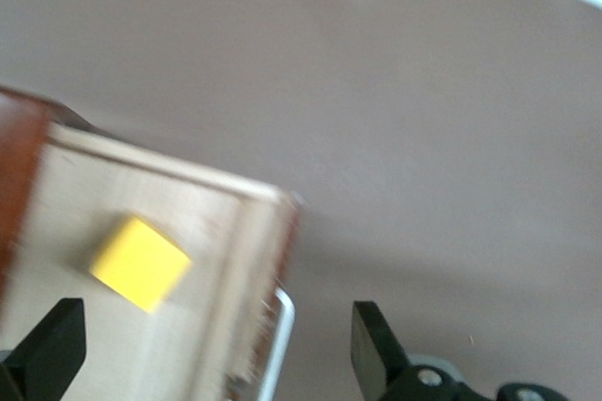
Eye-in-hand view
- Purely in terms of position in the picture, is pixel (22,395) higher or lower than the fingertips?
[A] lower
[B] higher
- A
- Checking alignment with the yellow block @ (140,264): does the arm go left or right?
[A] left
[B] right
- A
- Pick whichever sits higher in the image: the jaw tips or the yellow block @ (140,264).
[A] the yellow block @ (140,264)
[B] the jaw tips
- A
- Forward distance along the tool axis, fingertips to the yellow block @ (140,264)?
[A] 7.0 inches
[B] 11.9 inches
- A
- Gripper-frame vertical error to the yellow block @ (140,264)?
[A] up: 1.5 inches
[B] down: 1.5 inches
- B
